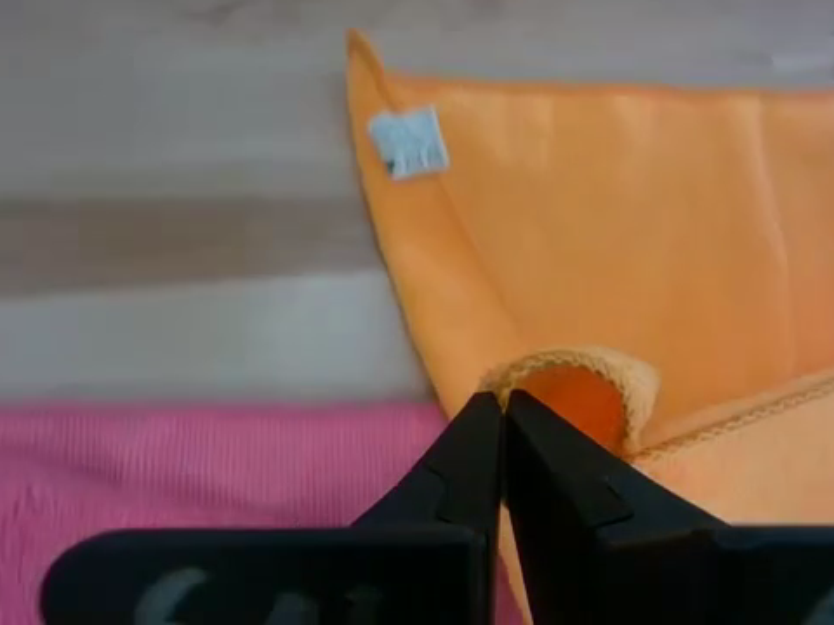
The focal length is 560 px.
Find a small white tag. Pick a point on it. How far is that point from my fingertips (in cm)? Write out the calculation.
Where the fingertips would meet: at (496, 416), depth ≈ 11.0 cm
Small white tag: at (407, 136), depth ≈ 20.1 cm
Ahead = object depth - fingertip depth = 20.1 - 11.0 = 9.1 cm
Right of the fingertips ≈ -2.3 cm
Down from the fingertips ≈ -8.4 cm
Total distance = √(ahead² + right² + down²) = √(9.1² + (-2.3)² + (-8.4)²) = 12.6 cm
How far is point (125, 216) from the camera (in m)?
0.186
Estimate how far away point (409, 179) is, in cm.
20.2
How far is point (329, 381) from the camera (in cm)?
18.9
